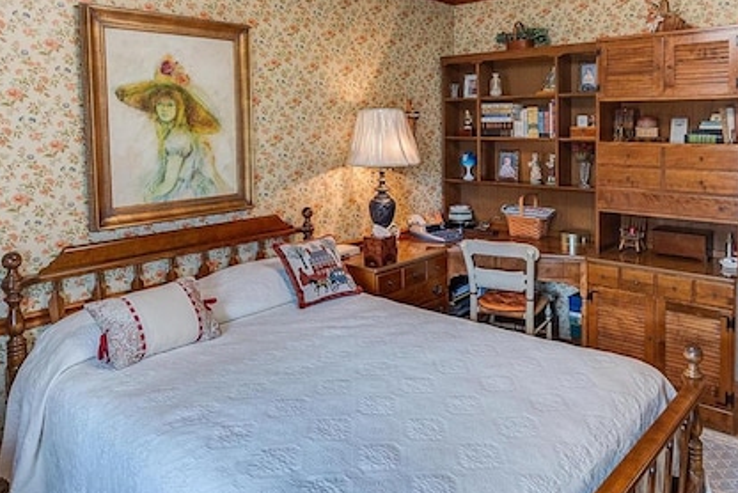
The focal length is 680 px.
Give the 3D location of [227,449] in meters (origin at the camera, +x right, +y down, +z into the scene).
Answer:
(-0.39, 0.57, 1.90)

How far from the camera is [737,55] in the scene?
11.2 ft

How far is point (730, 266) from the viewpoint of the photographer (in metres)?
3.49

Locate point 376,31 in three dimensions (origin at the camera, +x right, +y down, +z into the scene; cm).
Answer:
(6, -139, 448)

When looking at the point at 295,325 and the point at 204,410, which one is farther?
the point at 295,325

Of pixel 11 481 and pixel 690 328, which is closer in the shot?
pixel 11 481

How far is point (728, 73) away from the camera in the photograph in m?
3.45

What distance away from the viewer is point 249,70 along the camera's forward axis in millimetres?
3688

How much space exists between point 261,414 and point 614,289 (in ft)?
8.15

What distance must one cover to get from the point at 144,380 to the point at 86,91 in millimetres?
1373

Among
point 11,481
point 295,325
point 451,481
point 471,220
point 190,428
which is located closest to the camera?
point 451,481

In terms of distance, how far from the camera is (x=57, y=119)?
303cm

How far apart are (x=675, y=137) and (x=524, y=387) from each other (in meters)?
2.32

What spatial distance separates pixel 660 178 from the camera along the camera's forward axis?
3735 millimetres

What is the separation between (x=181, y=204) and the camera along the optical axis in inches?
136

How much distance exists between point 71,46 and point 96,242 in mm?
839

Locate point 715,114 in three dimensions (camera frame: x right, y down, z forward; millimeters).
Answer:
(1998, -762, 3789)

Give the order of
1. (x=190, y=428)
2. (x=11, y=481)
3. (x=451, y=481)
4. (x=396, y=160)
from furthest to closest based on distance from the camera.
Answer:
(x=396, y=160)
(x=11, y=481)
(x=190, y=428)
(x=451, y=481)

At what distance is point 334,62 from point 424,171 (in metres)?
1.12

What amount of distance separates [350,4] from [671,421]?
10.5 feet

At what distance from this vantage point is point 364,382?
93.0 inches

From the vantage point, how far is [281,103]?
3.92 m
